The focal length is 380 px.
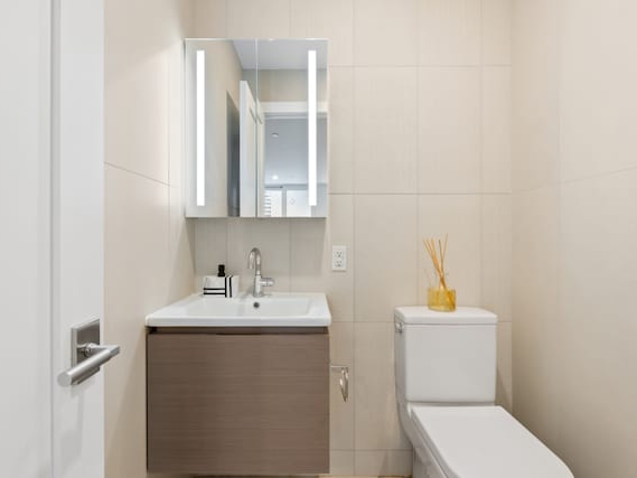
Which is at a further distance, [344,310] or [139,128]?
[344,310]

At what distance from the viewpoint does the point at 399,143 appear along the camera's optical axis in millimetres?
1697

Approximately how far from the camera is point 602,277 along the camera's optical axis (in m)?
1.15

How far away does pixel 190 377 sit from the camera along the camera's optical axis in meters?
1.24

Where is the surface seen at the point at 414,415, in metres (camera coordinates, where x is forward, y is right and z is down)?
(1.39, 0.35, 0.65)

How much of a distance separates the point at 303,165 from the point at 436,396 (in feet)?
3.55

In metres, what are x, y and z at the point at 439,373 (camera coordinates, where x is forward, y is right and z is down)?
(1.48, 0.47, 0.53)

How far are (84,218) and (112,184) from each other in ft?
1.75

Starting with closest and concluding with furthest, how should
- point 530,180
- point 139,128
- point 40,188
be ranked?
point 40,188 < point 139,128 < point 530,180

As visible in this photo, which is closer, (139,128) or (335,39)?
(139,128)

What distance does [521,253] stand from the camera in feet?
5.29

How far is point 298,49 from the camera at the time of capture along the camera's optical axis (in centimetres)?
162

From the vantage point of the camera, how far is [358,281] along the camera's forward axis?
67.1 inches

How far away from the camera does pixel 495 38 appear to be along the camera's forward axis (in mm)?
1687

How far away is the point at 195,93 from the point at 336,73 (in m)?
0.61

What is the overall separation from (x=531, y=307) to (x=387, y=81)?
45.0 inches

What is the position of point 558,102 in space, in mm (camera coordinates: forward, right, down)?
(1357, 870, -495)

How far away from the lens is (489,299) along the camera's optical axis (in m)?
1.70

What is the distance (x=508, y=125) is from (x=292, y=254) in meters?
1.13

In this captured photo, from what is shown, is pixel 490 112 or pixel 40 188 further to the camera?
pixel 490 112

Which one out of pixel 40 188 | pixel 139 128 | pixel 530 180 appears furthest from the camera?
pixel 530 180

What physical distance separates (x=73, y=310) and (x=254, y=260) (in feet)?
3.73

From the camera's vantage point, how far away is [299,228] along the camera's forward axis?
172 centimetres
